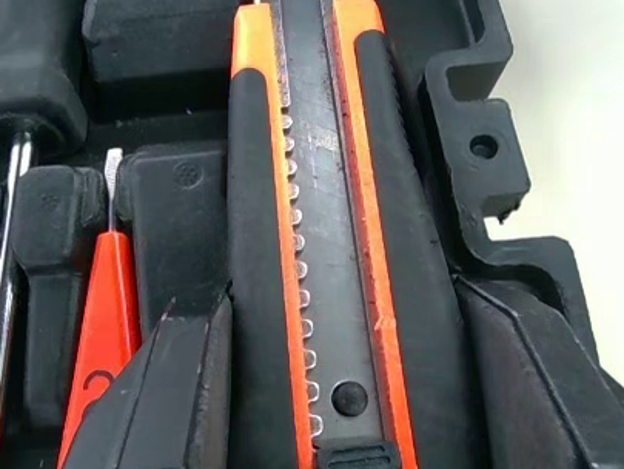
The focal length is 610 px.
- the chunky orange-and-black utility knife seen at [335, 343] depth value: 3.4 inches.
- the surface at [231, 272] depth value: 3.6 inches.
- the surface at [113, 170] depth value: 4.7 inches.
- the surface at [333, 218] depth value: 3.8 inches.
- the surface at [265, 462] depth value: 3.0 inches.
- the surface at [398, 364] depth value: 3.3 inches.
